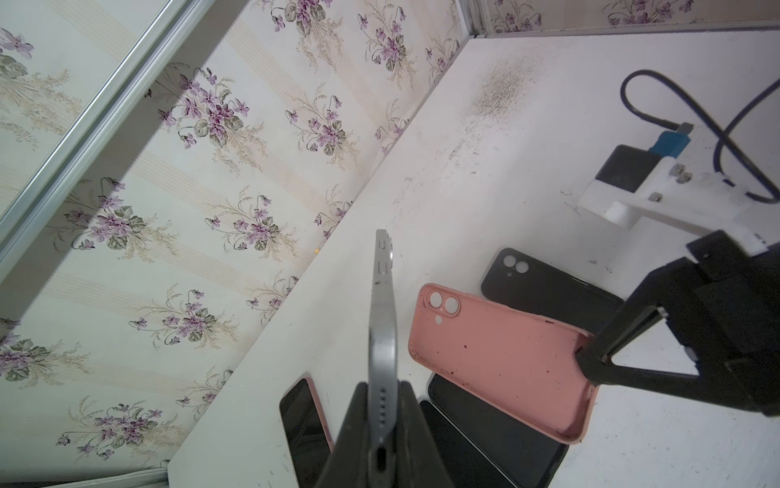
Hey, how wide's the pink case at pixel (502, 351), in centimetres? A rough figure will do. ~8 centimetres
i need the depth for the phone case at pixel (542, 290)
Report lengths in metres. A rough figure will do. ~0.35 metres
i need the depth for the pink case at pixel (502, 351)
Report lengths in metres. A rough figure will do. ~0.23 metres
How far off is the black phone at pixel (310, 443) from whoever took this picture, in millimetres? ~425 millimetres
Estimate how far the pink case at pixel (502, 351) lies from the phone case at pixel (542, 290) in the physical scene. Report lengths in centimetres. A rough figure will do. ~17 centimetres
